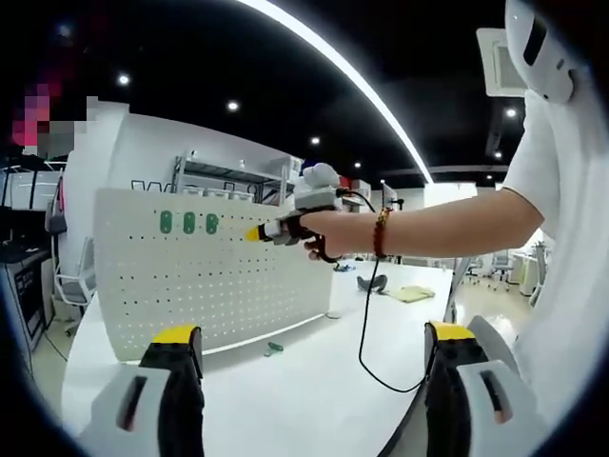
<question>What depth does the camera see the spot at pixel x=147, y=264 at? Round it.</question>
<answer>12 inches</answer>
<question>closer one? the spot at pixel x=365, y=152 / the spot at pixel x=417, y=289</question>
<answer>the spot at pixel x=417, y=289</answer>
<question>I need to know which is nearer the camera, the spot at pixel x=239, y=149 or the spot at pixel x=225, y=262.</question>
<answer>the spot at pixel x=225, y=262</answer>
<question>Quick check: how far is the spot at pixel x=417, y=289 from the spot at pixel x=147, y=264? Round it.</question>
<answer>45 inches</answer>
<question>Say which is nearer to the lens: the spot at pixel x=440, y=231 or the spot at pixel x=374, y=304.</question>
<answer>the spot at pixel x=440, y=231</answer>
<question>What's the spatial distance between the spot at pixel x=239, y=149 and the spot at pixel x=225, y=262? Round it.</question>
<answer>121 inches</answer>
